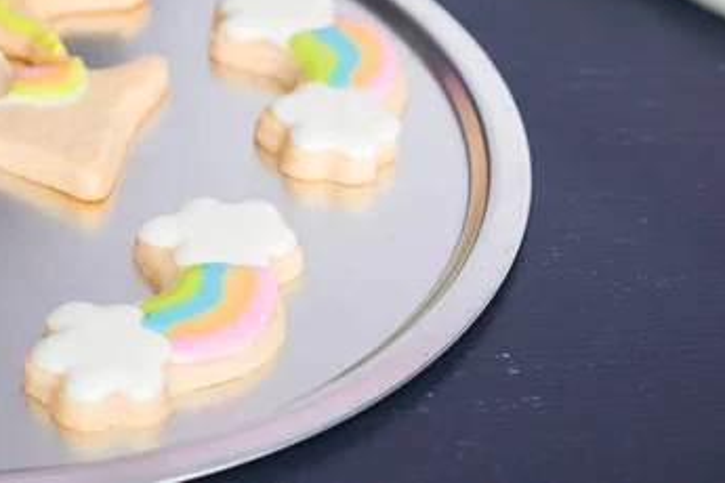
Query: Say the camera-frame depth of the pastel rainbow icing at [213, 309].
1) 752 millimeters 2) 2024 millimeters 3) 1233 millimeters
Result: 1
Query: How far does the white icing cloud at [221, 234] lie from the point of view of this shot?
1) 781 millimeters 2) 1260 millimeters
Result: 1
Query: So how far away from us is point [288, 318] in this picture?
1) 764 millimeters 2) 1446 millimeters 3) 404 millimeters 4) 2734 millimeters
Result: 1
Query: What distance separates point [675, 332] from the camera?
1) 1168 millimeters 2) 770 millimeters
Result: 2
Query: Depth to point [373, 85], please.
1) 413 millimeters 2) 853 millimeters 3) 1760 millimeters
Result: 2
